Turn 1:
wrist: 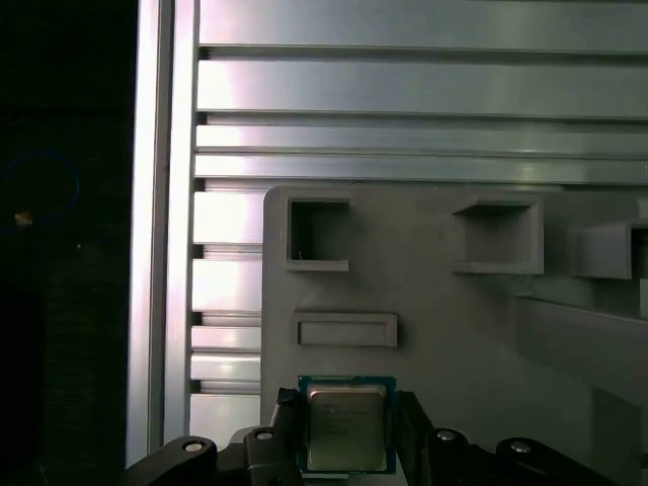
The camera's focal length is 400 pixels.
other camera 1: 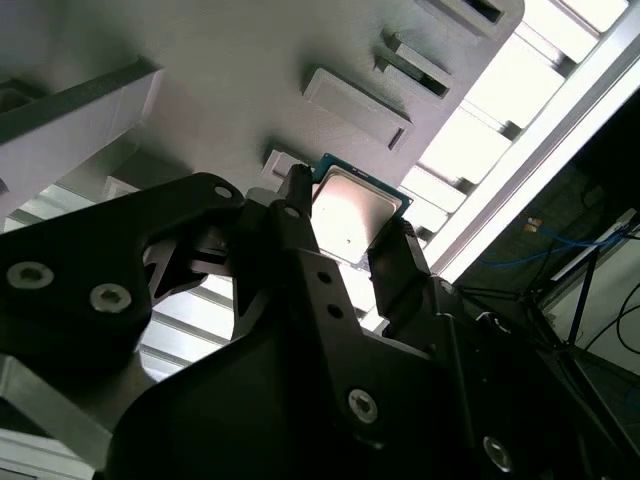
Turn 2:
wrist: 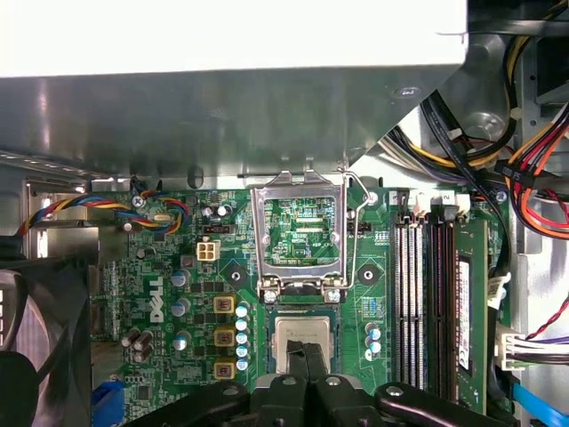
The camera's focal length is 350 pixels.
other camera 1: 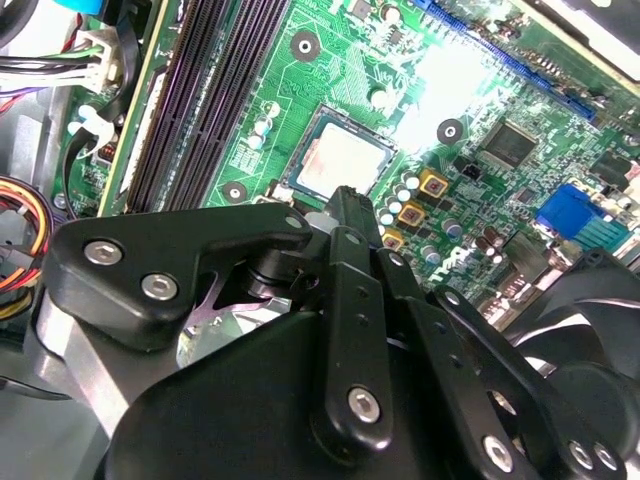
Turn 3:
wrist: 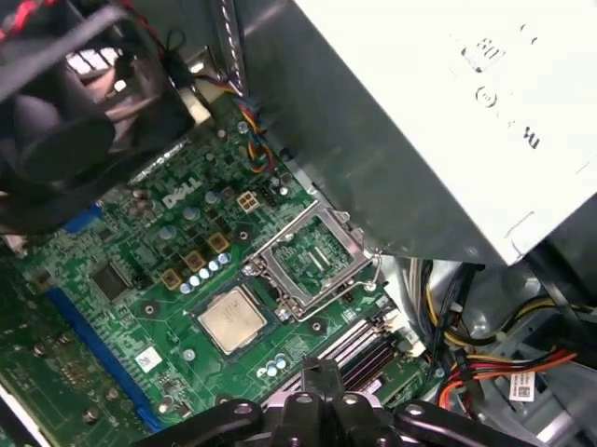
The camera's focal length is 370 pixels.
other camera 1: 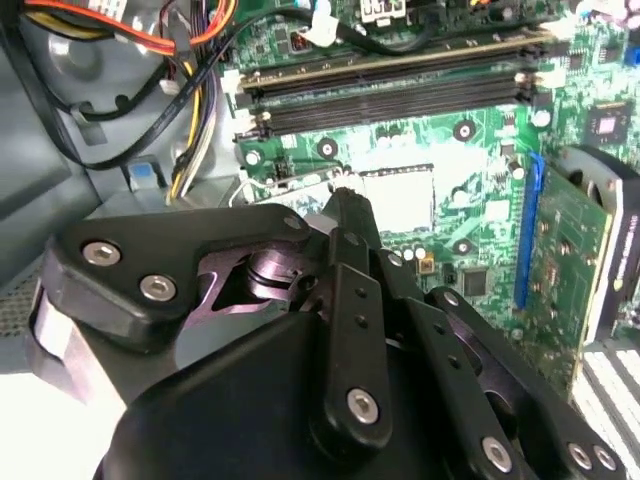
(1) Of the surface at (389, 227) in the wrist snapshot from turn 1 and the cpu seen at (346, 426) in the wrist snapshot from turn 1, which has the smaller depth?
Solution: cpu seen at (346, 426) in the wrist snapshot from turn 1
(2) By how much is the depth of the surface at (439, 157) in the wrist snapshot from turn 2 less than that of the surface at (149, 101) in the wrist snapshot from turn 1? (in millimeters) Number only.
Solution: 46
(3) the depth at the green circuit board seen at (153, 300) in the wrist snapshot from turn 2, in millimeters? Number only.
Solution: 204
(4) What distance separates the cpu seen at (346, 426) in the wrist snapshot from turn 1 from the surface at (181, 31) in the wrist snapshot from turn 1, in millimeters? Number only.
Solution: 237
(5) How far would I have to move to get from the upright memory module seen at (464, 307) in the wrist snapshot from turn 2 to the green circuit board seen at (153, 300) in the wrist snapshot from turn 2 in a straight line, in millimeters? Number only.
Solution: 170
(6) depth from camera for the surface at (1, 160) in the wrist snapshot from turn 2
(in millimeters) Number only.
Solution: 136
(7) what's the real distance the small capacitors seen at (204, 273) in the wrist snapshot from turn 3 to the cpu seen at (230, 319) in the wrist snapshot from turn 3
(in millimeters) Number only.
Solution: 34
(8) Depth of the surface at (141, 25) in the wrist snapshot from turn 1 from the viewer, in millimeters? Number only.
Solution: 241
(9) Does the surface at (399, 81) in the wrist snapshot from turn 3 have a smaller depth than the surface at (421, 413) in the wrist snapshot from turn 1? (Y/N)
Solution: Y
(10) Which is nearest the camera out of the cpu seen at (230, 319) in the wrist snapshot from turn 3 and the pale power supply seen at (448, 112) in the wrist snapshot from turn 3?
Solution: pale power supply
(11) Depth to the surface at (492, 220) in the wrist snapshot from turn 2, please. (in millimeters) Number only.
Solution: 199
